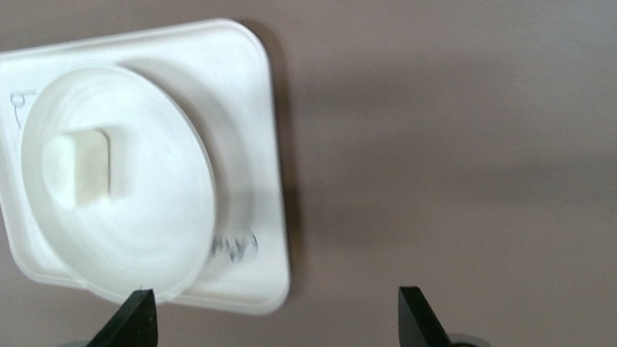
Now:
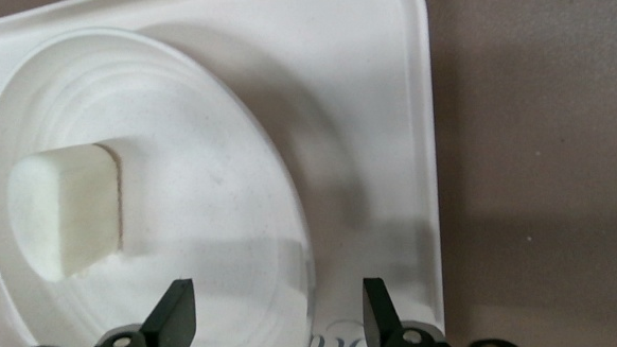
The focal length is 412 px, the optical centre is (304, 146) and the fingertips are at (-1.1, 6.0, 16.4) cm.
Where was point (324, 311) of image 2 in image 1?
[227, 223]
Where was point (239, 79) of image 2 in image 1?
[179, 93]
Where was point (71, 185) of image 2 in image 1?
[82, 151]
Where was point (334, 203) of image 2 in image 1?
[231, 164]
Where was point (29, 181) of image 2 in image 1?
[57, 149]
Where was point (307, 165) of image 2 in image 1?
[217, 143]
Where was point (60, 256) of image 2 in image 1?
[74, 193]
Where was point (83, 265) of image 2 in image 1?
[86, 201]
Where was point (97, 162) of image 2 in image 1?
[96, 140]
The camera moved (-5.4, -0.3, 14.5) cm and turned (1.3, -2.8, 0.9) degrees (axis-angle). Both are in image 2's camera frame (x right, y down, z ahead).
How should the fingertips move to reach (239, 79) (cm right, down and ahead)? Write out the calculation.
In image 1: (179, 93)
Lens distortion: small
Corrected for the turn = (179, 93) rotated by (-1.3, 2.8, -0.9) degrees = (200, 105)
Shift in x = 200 - 239 = -39 px
Pixels from centre = 200 - 304 = -104 px
Depth = (focal length * move right - pixels from centre * move ahead) / shift = (412 * (-5.4) - (-104) * 14.5) / (-39) = (-2224.8 - (-1508)) / (-39) = -716.8 / (-39) = 18.4 cm
Right of the camera = (x - centre x) * depth / focal length = (239 - 304) * 18.4 / 412 = -2.9 cm
Down from the camera = (y - centre y) * depth / focal length = (79 - 146) * 18.4 / 412 = -3.0 cm
Offset = (right, down, depth) - fingertips = (-2.9, -3.0, 18.4) - (-1.1, 6.0, 16.4) = (-1.8, -9.0, 2.0) cm
Between the fingers? no
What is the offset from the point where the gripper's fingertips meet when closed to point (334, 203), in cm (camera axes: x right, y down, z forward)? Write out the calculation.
In image 1: (231, 164)
Lens distortion: small
Corrected for the turn = (231, 164) rotated by (-1.3, 2.8, -0.9) degrees = (252, 174)
Shift in x = 252 - 334 = -82 px
Pixels from centre = 252 - 304 = -52 px
Depth = (focal length * move right - pixels from centre * move ahead) / shift = (412 * (-5.4) - (-52) * 14.5) / (-82) = (-2224.8 - (-754)) / (-82) = -1470.8 / (-82) = 17.9 cm
Right of the camera = (x - centre x) * depth / focal length = (334 - 304) * 17.9 / 412 = 1.3 cm
Down from the camera = (y - centre y) * depth / focal length = (203 - 146) * 17.9 / 412 = 2.5 cm
Offset = (right, down, depth) - fingertips = (1.3, 2.5, 17.9) - (-1.1, 6.0, 16.4) = (2.4, -3.5, 1.5) cm
Between the fingers? no
